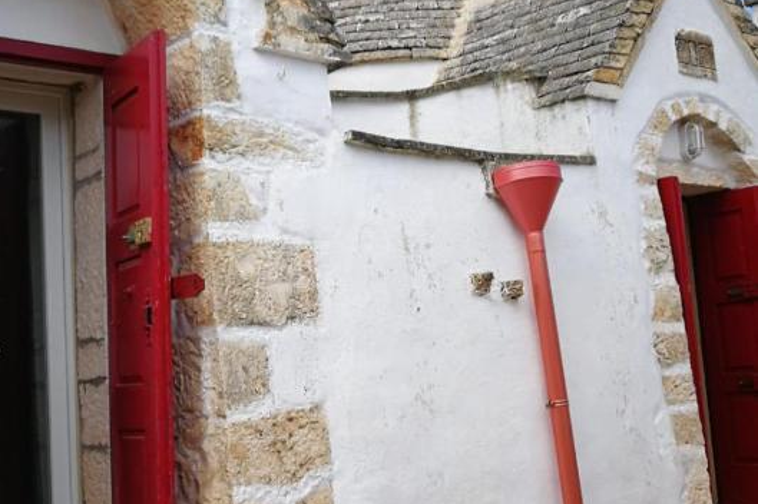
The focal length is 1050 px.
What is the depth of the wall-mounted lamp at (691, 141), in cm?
649.6
